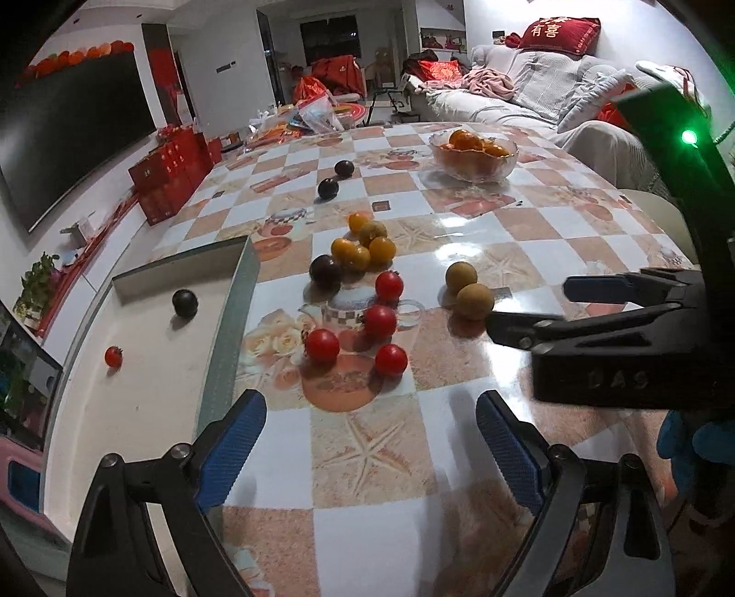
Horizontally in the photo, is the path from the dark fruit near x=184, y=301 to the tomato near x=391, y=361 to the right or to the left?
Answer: right
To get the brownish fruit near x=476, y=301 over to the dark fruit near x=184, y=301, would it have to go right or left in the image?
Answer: left
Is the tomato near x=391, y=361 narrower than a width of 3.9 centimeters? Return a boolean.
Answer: True
